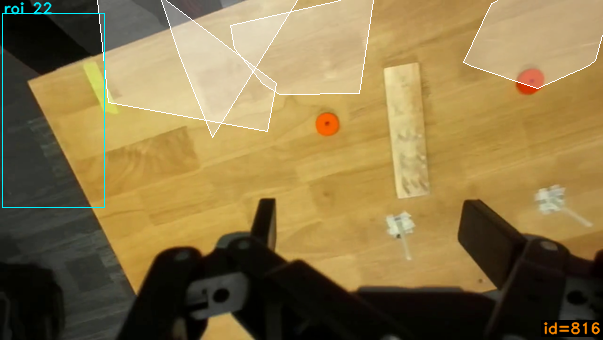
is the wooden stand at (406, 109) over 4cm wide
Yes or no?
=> yes
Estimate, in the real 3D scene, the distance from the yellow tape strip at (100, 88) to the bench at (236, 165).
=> 25.6cm
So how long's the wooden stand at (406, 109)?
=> 21.8cm
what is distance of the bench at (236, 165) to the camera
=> 60.0cm
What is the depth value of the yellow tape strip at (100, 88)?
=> 57.7cm
